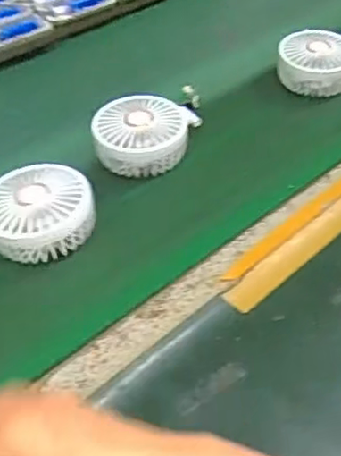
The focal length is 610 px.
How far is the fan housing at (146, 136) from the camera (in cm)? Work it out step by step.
Endpoints: (90, 124), (201, 123)
Actual span: about 10.9 cm
Span in pixels = sqrt((201 - 90)^2 + (124 - 123)^2) = 111 px
Depth = focal length * actual span / span in pixels = 610 * 10.9 / 111 = 59.9 cm
